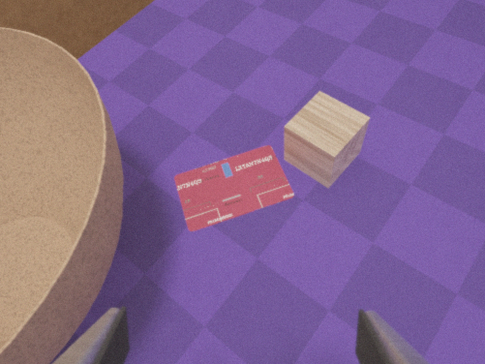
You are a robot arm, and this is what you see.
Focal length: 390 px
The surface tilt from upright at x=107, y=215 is 6 deg.
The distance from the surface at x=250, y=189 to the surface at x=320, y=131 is 7.2 cm.
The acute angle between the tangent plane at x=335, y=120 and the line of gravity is 90 deg.
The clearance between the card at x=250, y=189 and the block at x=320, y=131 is 0.5 cm.
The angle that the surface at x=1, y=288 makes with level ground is 0 deg.
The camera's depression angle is 59 deg.
